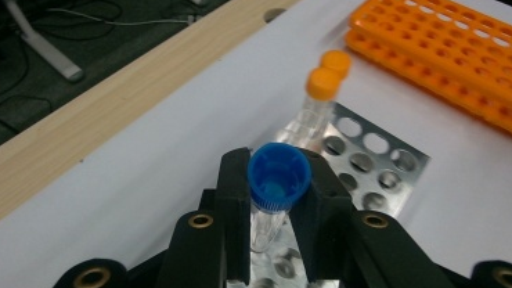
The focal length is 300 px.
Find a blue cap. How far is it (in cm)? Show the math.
Position in the image: (280, 169)
Endpoints: (279, 143), (279, 211)
Apparent span = 211 - 143 = 68 px
Physical span ~ 2.0 cm
Distance from the camera = focal length * physical span / apparent span = 300 * 2.0 / 68 = 8.8 cm
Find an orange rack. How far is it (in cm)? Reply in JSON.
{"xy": [465, 54], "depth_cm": 34.0}
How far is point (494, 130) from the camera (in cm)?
33.5
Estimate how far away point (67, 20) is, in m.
1.435
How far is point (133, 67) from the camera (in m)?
0.396
